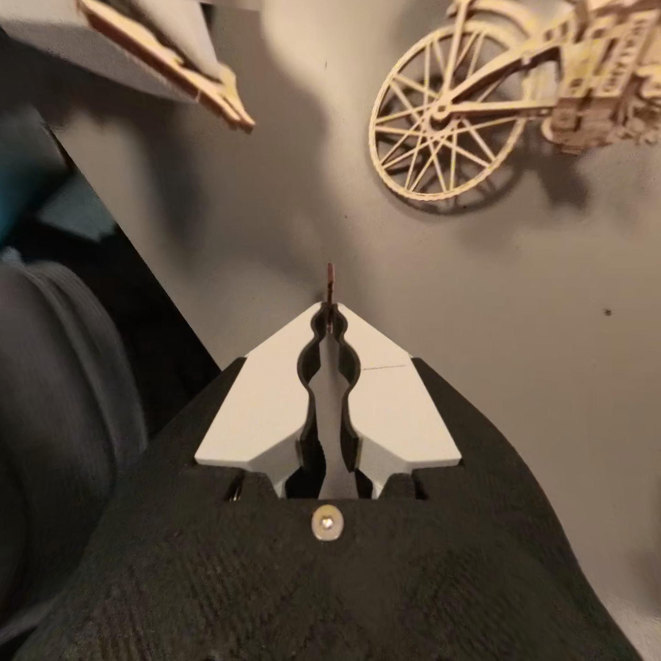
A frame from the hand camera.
From the camera, how far is the spot at x=93, y=329 (millimeters)? Format: JSON
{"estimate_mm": 245}
Guess how far the spot at x=286, y=459 is from the lens. (in millimeters) Format: JSON
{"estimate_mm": 69}
For the spot at x=459, y=61 and the spot at x=262, y=107, whose distance to the camera is larger? Format: JSON
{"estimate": "spot at x=262, y=107"}
So how far away from us is the spot at x=98, y=59 in this picture (millimeters)? Format: JSON
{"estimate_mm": 73}
How far away does the spot at x=206, y=548 sit from the point where this was shot (millimeters)? Format: JSON
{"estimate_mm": 47}
